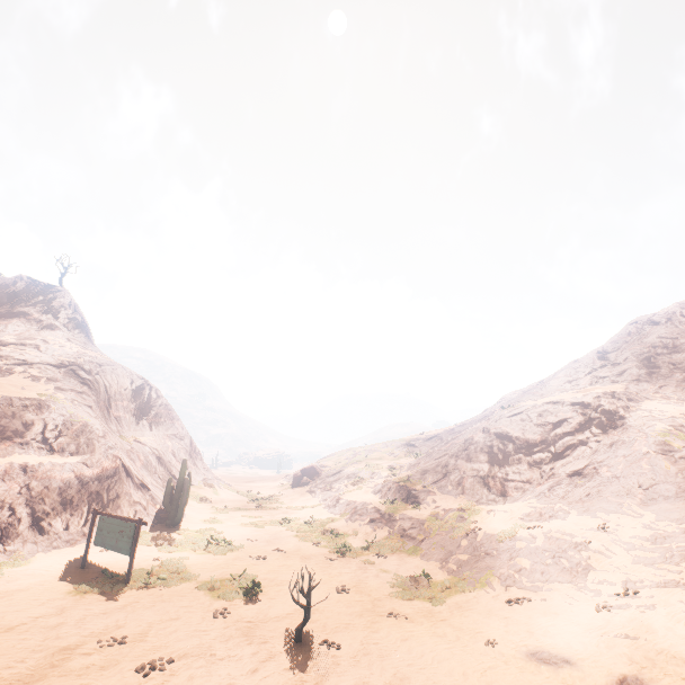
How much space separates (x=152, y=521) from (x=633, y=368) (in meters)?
38.9

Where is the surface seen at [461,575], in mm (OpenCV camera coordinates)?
(5154, 10135, 15445)

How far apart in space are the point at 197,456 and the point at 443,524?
98.4ft

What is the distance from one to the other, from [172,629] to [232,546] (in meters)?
8.91

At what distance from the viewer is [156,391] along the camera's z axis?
134ft

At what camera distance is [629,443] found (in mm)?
19742

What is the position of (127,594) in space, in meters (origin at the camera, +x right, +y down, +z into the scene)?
(-7.47, 8.81, 12.39)

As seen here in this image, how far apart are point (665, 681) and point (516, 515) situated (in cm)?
1236

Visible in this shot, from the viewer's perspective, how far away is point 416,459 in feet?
123

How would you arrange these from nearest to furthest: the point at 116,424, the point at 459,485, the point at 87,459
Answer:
the point at 87,459 < the point at 459,485 < the point at 116,424

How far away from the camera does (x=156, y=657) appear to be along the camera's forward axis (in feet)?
29.1

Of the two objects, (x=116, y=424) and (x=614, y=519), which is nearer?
(x=614, y=519)

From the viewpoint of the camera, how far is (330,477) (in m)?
42.3

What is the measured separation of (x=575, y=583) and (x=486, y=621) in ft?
12.4

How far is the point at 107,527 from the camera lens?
14.5 meters

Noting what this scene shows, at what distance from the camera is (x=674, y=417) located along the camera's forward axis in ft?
68.8

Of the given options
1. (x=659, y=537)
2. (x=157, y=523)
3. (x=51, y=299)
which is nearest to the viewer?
(x=659, y=537)

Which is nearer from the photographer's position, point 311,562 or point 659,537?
point 659,537

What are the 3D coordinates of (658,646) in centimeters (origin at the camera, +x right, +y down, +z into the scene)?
(742, 716, 834)

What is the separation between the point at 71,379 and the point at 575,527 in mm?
34007

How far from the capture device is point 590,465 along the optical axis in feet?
66.0

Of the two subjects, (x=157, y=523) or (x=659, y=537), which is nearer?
(x=659, y=537)

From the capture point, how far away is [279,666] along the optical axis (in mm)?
8842
